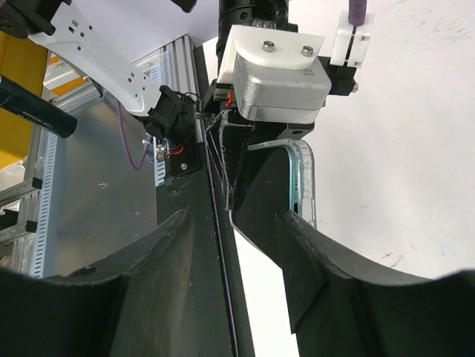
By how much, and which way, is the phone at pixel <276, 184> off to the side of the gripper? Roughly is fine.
From here, 25 mm to the right.
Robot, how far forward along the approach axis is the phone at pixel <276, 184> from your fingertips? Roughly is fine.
31 mm.
